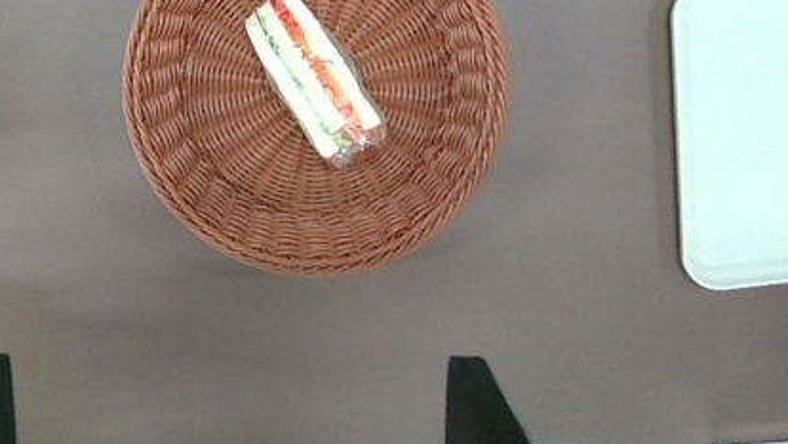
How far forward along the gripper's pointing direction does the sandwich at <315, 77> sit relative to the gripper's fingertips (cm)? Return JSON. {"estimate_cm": 36.5}
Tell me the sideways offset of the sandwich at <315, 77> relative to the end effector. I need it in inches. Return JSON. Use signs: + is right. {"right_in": 1.2}
